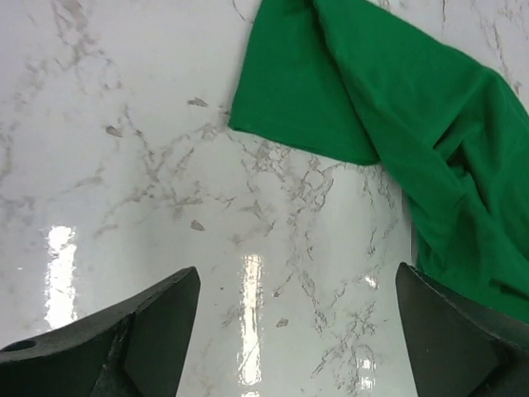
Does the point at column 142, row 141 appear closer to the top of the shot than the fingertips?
Yes.
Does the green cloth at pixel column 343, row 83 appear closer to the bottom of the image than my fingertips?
No.
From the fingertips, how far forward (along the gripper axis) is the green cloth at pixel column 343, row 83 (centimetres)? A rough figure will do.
I'd say 22cm.
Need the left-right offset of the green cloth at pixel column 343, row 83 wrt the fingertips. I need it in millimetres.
I'd say 40mm to the right.
